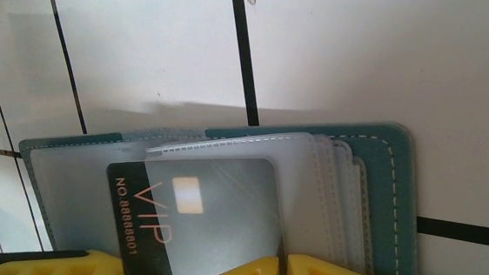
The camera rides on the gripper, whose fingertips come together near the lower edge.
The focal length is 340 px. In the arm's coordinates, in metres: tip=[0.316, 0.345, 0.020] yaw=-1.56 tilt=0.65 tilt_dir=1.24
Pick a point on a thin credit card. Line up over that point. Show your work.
Thin credit card: at (196, 218)
Going straight down, the gripper lands at: (301, 259)
Offset right in the image ≈ -0.027 m
Offset up in the image ≈ 0.011 m
Image right, in the arm's axes = (cos(yaw), sin(yaw)) = (cos(-1.56), sin(-1.56)) = (0.011, -1.000)
Image up, in the arm's axes = (-sin(yaw), cos(yaw)) = (1.000, 0.011)
Move = offset right × image right + offset up × image up = -0.027 × (0.011, -1.000) + 0.011 × (1.000, 0.011) = (0.011, 0.027) m
Goal = tip + move = (0.316, 0.345) + (0.011, 0.027) = (0.327, 0.372) m
Length of the move = √(0.011² + 0.027²) = 0.029 m
Lined up to begin with (within 0.02 m)? 0.029 ≥ 0.02, so no
